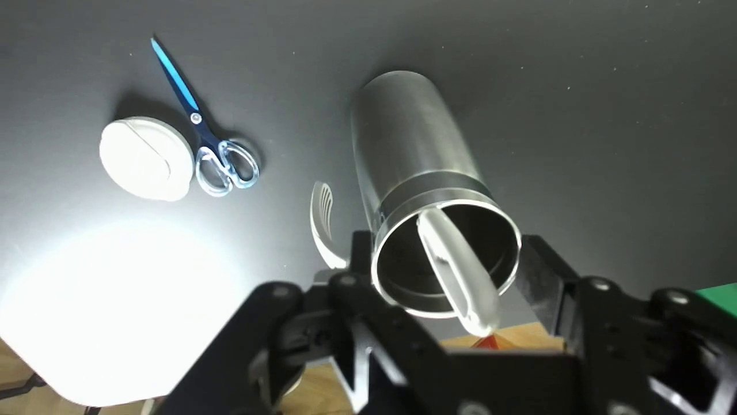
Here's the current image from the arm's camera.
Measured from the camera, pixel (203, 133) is 0.424 m away.
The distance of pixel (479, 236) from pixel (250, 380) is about 0.199 m.
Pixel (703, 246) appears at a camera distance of 0.562 m.
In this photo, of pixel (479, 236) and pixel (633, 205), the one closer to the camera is pixel (479, 236).
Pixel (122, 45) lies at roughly 0.382 m from the camera.
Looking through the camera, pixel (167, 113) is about 0.417 m away.
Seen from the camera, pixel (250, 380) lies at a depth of 0.085 m.
